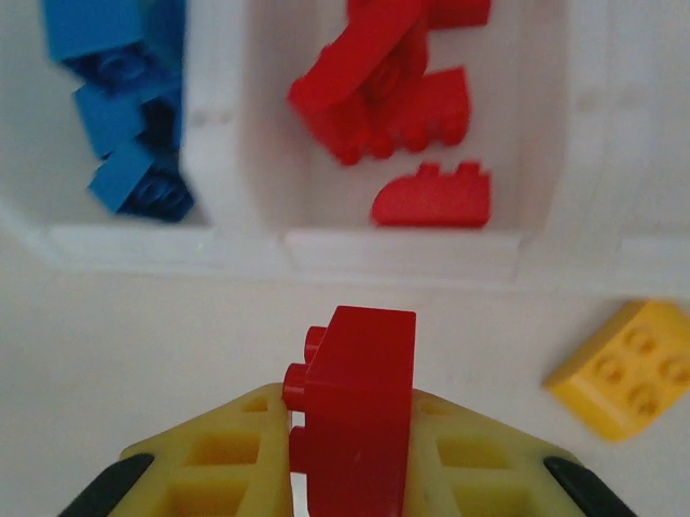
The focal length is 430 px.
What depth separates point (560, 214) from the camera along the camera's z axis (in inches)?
5.17

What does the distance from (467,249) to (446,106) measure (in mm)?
59

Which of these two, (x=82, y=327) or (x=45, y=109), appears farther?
(x=82, y=327)

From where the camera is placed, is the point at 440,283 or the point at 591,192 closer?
the point at 591,192

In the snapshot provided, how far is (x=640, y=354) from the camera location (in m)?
0.163

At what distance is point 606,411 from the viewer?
167 mm

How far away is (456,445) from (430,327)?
0.431ft

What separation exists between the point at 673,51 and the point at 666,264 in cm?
10.1

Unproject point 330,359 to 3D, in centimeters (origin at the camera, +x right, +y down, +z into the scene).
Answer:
(-0.3, 2.0, 8.6)

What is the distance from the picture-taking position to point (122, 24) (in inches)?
5.16

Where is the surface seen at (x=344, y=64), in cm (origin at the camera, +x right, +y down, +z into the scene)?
(0.1, -6.6, 14.3)

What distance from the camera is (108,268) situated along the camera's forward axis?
0.210 meters

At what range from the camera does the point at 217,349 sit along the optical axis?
0.227 metres

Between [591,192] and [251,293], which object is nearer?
[591,192]

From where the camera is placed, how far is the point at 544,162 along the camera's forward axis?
0.140 m

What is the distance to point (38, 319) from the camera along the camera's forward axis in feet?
0.840

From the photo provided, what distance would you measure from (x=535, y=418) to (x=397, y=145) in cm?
13.8

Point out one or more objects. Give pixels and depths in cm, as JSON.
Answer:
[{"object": "red lego", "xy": [361, 355], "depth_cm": 8.7}]
